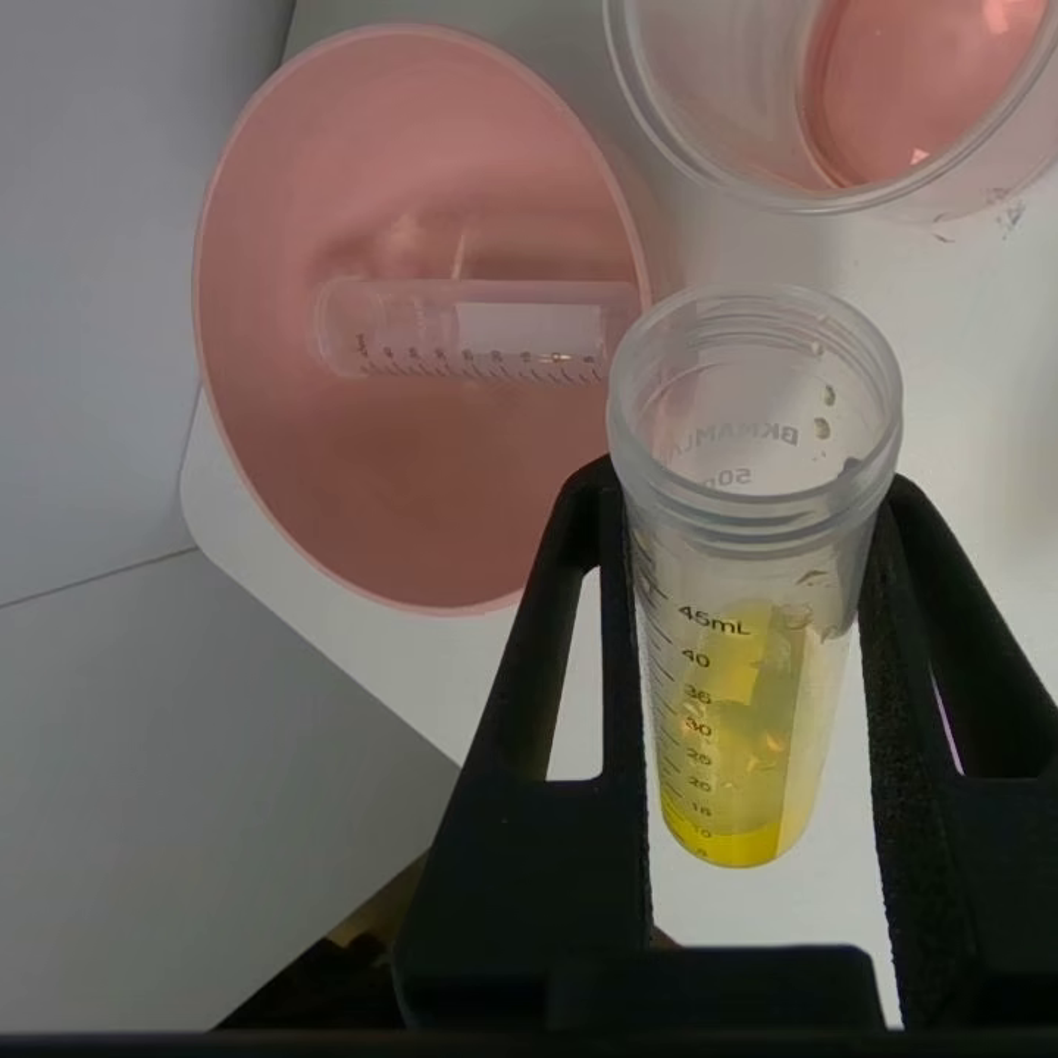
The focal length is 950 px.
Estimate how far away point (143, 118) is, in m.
0.302
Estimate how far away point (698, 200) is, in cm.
28.0
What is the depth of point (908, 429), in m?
0.269
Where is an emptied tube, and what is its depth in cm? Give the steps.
Position in the image: (475, 331)
Edge pixels: (474, 380), (475, 282)
Span in pixels = √((475 − 474)² + (380 − 282)²) = 98 px
Actual span ≈ 2.8 cm
Depth = focal length × actual span ÷ span in pixels = 950 × 2.8 ÷ 98 = 27.1 cm
